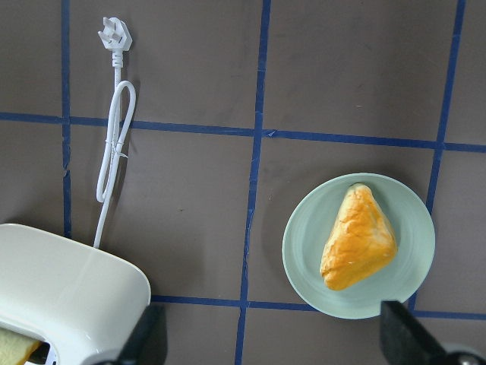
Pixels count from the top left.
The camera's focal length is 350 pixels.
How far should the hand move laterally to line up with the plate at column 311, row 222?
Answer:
7.5 centimetres to the right
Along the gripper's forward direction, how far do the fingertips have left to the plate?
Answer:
30.3 centimetres
